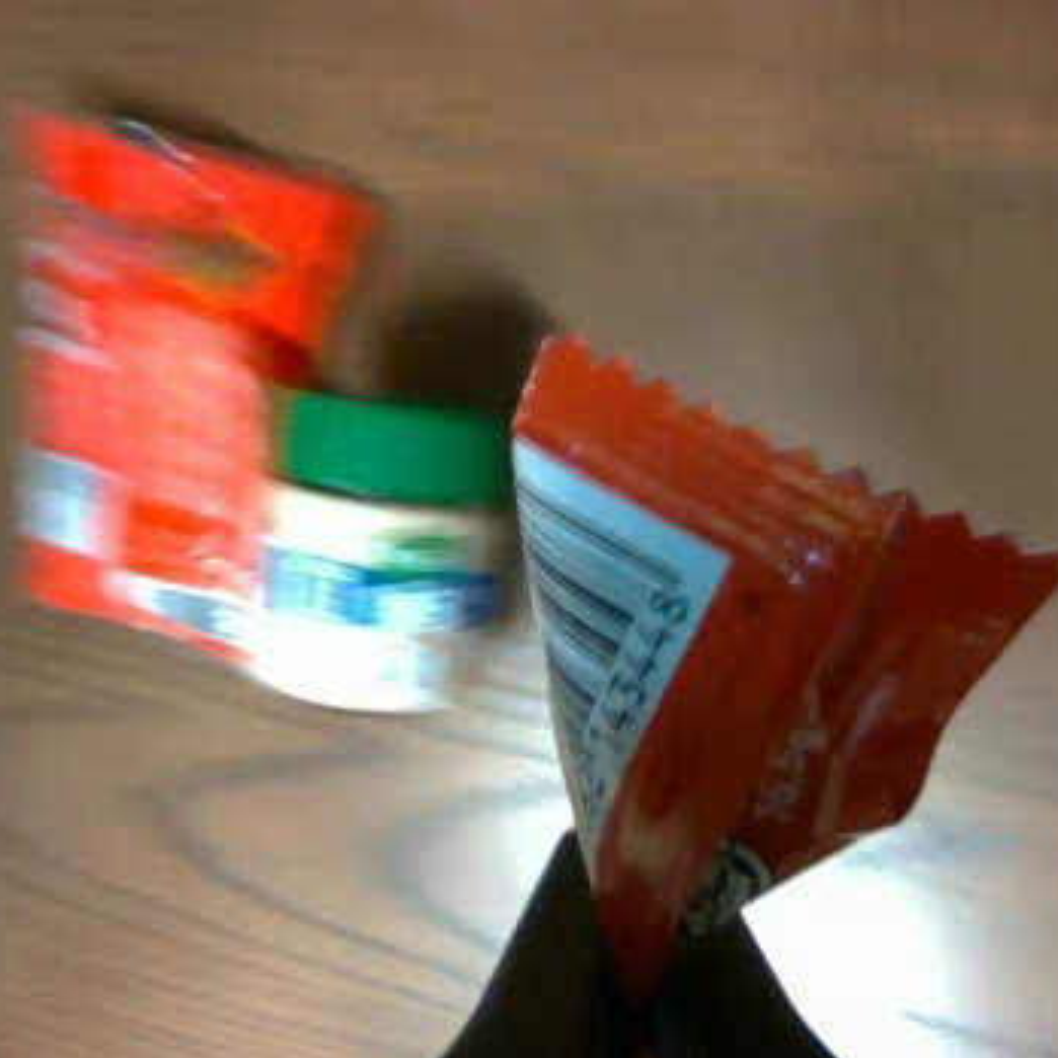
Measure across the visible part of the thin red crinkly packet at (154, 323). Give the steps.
Physical size ≈ 16.4 cm
Opposite edges: (71, 610), (206, 146)
Size in pixels = √((206 − 71)² + (610 − 146)²) = 483 px
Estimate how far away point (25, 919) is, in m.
0.394
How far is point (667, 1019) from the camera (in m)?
0.064
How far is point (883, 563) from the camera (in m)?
0.064
